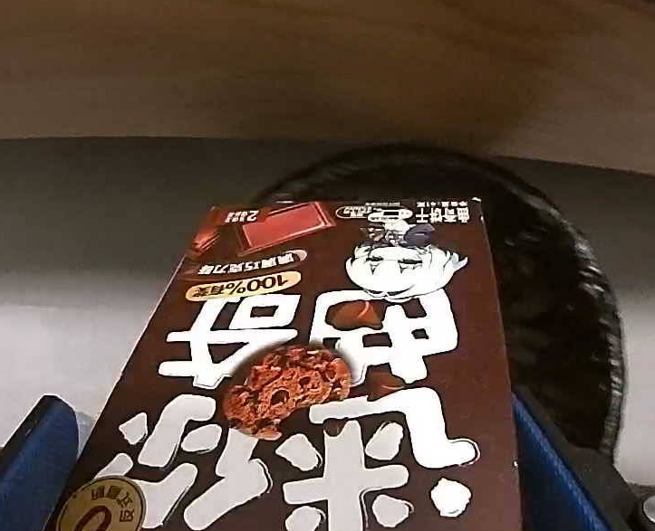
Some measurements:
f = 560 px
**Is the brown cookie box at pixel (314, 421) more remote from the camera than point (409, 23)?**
no

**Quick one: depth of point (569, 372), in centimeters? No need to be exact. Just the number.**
36

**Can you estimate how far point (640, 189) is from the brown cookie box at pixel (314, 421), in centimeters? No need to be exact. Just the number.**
70

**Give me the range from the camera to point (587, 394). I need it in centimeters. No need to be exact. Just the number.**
34

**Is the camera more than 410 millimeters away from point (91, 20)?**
no

